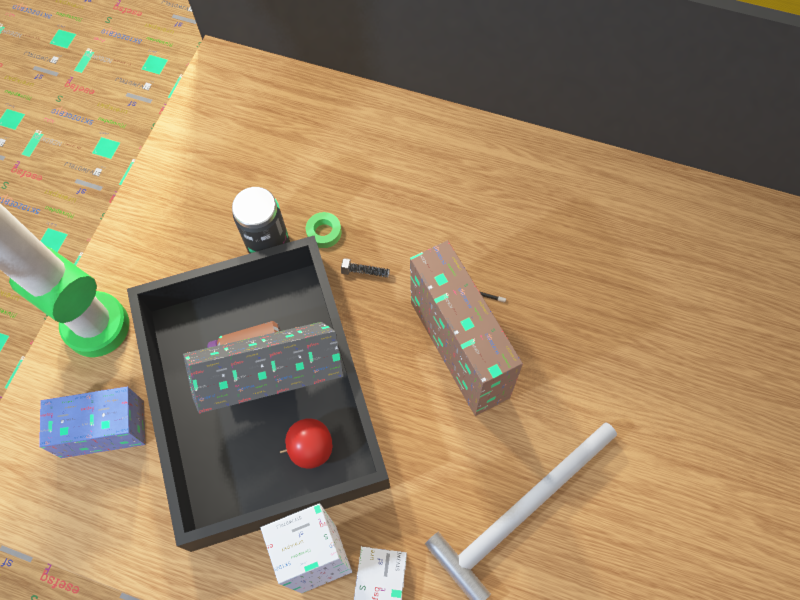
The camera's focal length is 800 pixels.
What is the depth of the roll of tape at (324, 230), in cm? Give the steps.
Physical size ≈ 5.7 cm
Edge pixels: (306, 230), (340, 230)
Apparent size = 340 - 306 = 34 px
Depth = focal length · physical size / apparent size = 800 · 5.7 / 34 = 134.1 cm
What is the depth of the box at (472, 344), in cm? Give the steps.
Physical size ≈ 25.2 cm
Edge pixels: (421, 253), (504, 400)
Apparent size = √((504 - 421)² + (400 - 253)²) = 169 px
Depth = focal length · physical size / apparent size = 800 · 25.2 / 169 = 119.3 cm
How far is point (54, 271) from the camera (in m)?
1.071
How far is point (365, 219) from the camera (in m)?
1.354
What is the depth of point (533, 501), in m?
1.139
